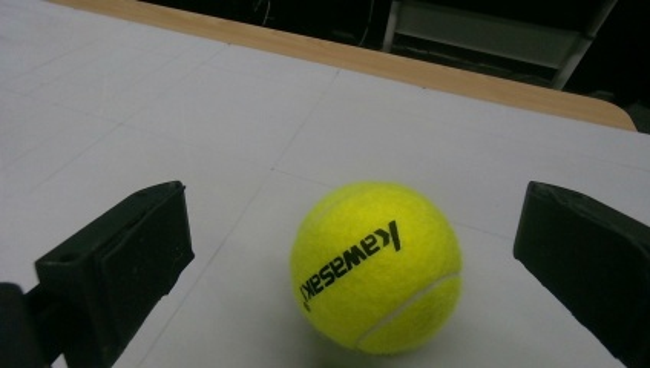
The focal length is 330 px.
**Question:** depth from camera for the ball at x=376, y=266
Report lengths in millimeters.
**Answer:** About 105 millimeters from the camera.

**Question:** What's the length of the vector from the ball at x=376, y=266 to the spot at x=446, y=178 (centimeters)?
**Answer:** Roughly 13.8 centimeters.

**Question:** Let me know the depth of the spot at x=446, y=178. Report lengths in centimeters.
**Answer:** It's roughly 22.4 centimeters from the lens.

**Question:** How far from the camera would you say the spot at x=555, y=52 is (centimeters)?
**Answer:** 131.1 centimeters, roughly.

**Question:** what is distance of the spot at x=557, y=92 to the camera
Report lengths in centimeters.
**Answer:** Around 34.8 centimeters.

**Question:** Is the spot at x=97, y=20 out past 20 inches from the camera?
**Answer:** no

